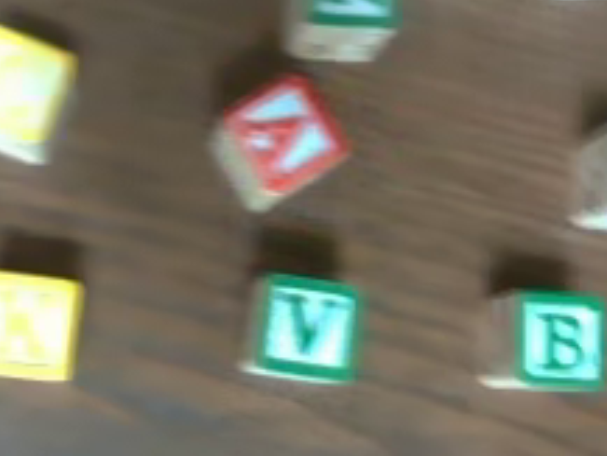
Question: What is the distance between the camera and pixel (x=555, y=102)? A rough figure will do.
Answer: 35 centimetres

Question: how far between pixel (x=275, y=258) and pixel (x=213, y=43)
A rough figure will do.
Answer: 8 centimetres

Question: Pixel (x=213, y=43) — depth? A rough figure will do.
Answer: 32 centimetres

